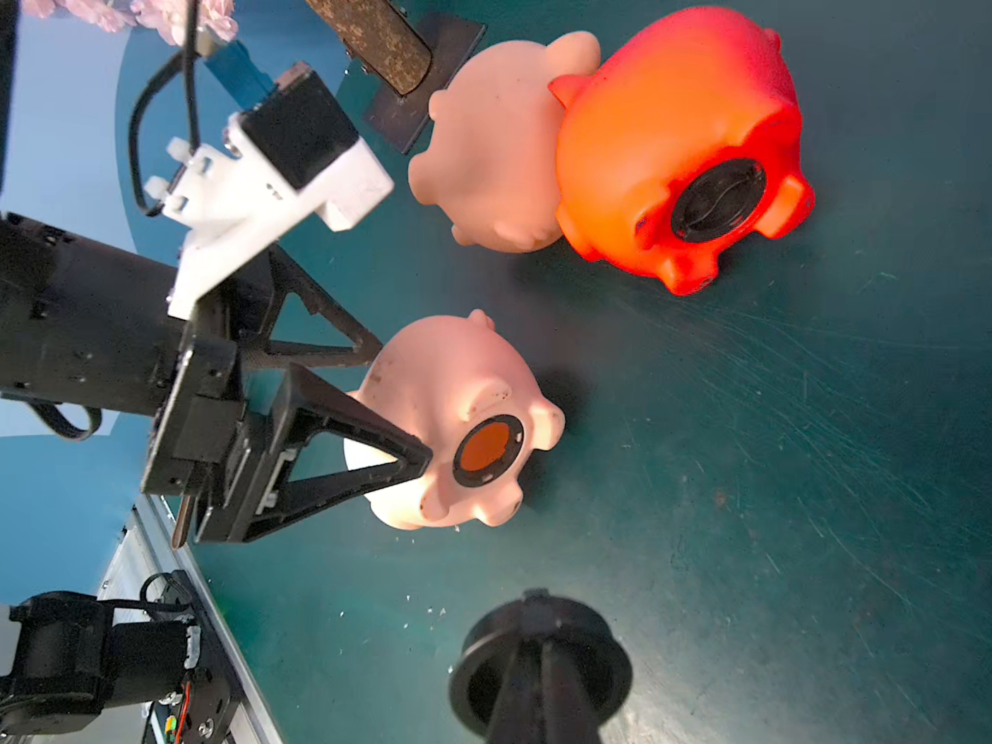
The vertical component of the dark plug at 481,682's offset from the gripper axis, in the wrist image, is 5 mm down.
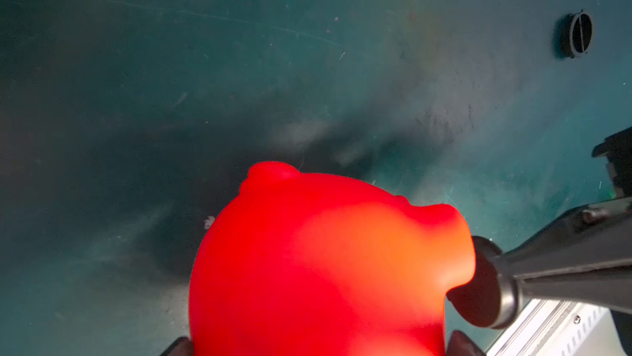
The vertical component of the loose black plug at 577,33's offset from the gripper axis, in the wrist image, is 73 mm up.
